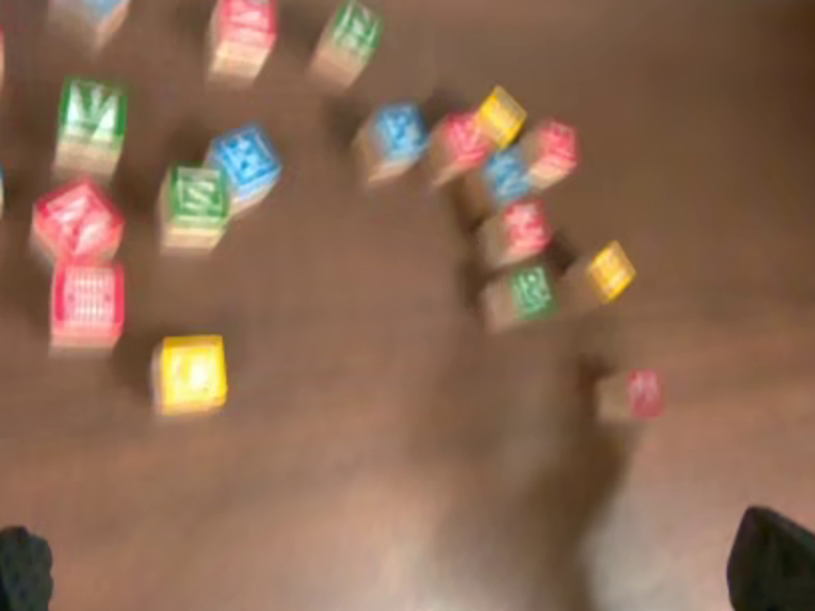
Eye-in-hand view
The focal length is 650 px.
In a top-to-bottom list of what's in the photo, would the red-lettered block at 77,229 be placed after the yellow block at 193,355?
no

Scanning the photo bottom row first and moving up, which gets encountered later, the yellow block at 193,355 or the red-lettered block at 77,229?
the red-lettered block

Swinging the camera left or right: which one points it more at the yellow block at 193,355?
left

